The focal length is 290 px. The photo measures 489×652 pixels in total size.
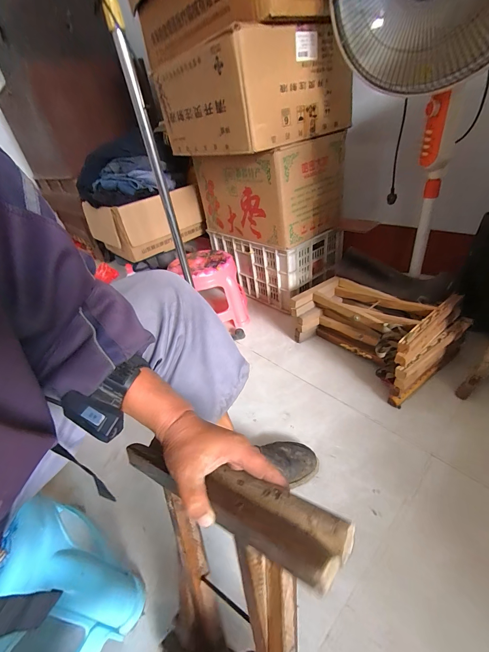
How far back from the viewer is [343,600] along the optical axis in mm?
465

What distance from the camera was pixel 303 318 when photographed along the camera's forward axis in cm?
94.1

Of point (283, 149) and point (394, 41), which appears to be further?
point (283, 149)

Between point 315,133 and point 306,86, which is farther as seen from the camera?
point 315,133

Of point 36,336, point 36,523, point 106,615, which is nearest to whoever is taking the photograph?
point 36,336

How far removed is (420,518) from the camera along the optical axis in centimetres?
53.6

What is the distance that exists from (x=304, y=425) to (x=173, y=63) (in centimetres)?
114.5

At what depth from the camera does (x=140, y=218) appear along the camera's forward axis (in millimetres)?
1215

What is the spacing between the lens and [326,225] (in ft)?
3.558

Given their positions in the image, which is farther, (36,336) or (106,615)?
(106,615)

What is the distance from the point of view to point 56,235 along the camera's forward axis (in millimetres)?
255

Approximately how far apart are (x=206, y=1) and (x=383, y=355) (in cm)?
101.6

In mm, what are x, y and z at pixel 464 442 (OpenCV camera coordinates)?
(503, 267, 656)

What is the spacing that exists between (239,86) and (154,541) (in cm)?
104.8

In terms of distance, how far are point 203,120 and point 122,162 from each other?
1.737ft

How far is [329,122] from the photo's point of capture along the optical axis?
91.1cm

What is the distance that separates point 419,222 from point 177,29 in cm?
108.3

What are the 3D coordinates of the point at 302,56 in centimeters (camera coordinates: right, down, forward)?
(15.6, -72.8, 77.7)

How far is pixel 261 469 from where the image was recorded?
0.298 metres

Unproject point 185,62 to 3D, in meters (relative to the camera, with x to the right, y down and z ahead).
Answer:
(-0.172, -0.768, 0.837)

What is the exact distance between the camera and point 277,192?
90.7cm

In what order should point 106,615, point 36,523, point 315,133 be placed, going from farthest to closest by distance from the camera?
point 315,133
point 106,615
point 36,523

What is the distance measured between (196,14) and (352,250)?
0.857 meters
